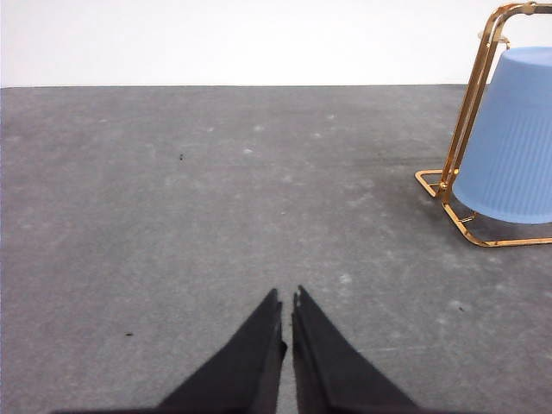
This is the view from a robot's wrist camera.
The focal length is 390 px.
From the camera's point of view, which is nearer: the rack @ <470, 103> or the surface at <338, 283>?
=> The closer one is the surface at <338, 283>.
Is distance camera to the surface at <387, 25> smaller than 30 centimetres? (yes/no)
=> No
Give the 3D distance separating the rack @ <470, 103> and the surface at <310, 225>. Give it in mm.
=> It's about 174 millimetres.
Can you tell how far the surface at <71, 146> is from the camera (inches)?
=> Estimated at 18.6 inches.
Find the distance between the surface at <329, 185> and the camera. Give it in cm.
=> It's about 41.1 centimetres away.
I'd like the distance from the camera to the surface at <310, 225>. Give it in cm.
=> 35.0 centimetres or so.
